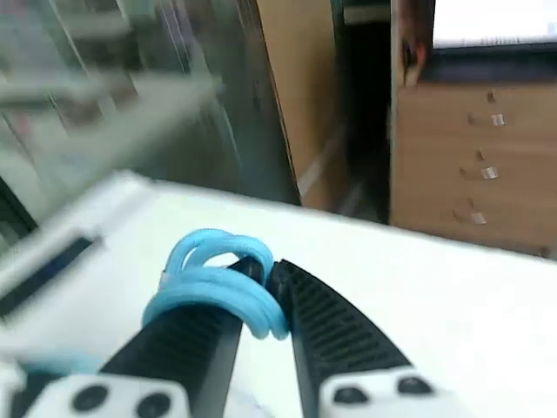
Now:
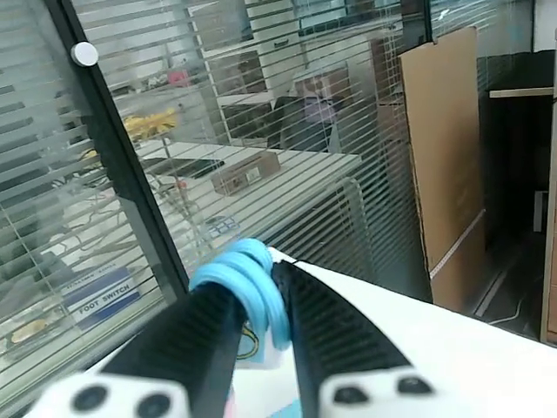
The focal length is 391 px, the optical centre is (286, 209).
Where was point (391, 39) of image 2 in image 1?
out of view
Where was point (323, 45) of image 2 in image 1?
out of view
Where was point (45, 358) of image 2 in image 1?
out of view
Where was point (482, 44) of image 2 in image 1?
out of view
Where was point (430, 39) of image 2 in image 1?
out of view
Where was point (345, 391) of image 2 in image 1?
on the gripper
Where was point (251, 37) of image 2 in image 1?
out of view
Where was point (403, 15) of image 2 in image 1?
out of view
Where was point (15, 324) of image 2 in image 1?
out of view
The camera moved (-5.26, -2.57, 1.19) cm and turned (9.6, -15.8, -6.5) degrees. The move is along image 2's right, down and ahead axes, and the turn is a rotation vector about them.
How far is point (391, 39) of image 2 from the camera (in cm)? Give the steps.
In image 1: out of view, so can't triangulate
Estimated depth ≈ 106.0 cm
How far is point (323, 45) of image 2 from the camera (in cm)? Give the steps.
In image 1: out of view, so can't triangulate
Estimated depth ≈ 90.5 cm
